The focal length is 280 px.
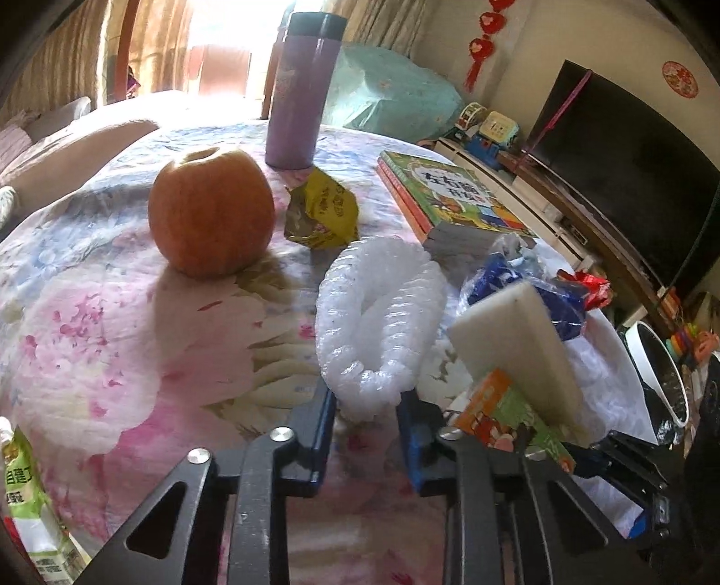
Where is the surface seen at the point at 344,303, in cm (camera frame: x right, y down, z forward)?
(-0.6, 0.4, 10.8)

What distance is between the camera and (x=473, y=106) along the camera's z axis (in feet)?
4.404

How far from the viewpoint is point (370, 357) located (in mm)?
102

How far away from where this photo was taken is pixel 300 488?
0.062 metres

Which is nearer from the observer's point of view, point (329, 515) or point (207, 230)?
point (329, 515)

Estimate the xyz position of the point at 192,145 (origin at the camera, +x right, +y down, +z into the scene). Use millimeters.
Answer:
(-241, -217, 317)

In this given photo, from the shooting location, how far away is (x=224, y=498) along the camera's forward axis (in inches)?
2.29

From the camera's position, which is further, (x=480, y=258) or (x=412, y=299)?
(x=480, y=258)

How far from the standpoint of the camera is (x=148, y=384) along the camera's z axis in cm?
11.2

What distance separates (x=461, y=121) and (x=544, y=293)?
170.6 centimetres

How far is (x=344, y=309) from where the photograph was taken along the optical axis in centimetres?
10.7

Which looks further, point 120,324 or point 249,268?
point 249,268

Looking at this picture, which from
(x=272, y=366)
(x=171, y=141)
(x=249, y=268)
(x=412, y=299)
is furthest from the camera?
(x=171, y=141)

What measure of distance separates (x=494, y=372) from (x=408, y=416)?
0.193 ft

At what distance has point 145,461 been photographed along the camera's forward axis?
8.6 centimetres

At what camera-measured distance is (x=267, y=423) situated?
120 millimetres

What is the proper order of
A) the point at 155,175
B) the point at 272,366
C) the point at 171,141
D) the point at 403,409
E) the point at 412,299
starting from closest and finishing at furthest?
the point at 403,409, the point at 412,299, the point at 272,366, the point at 155,175, the point at 171,141

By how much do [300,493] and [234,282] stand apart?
0.146 m

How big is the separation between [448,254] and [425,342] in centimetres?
17.6

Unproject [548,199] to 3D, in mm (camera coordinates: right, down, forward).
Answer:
(859, -440, 1044)

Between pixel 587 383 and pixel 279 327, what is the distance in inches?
10.39

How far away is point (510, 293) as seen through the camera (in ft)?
0.387

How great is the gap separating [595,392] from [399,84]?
181.3 centimetres
